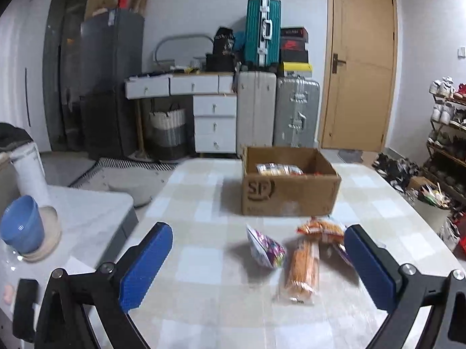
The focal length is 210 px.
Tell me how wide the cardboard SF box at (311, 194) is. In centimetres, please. 22.1 centimetres
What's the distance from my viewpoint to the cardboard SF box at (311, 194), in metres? 0.456 metres
